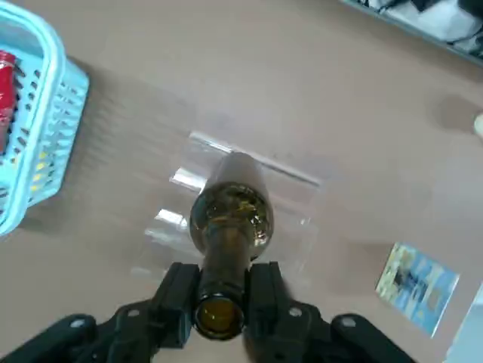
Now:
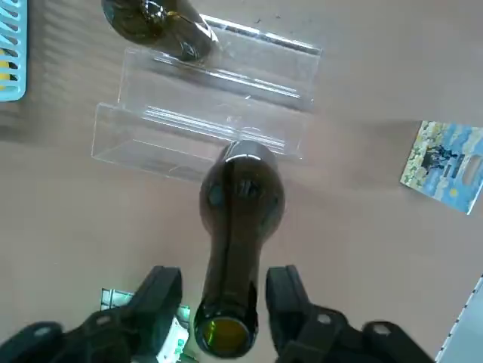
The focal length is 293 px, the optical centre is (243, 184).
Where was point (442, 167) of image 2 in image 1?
[410, 290]
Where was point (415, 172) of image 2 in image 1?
[388, 286]
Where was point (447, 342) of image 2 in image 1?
out of view
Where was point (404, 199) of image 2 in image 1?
[377, 305]
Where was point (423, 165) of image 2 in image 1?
[394, 282]
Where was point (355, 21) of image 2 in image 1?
[348, 165]
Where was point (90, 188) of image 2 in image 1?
[102, 279]
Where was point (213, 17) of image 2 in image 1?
[238, 149]
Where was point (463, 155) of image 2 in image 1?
[426, 285]
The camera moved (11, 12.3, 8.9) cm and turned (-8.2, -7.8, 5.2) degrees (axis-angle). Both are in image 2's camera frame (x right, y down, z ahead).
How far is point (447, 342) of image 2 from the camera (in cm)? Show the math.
Match in image 1: out of view, so can't triangulate
Depth ≈ 65.7 cm
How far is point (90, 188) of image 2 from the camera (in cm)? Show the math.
Match in image 1: (102, 279)
Lens distortion: small
With the camera's turn undone = (102, 279) rotated by (8.2, 7.8, -5.2) degrees = (159, 240)
Shift in x = 159 - 90 = 69 px
Pixels from centre = 159 - 243 = -84 px
Depth = (focal length * move right - pixels from centre * move ahead) / shift = (293 * 11 - (-84) * 8.9) / 69 = (3223 - (-747.6)) / 69 = 3970.6 / 69 = 57.5 cm
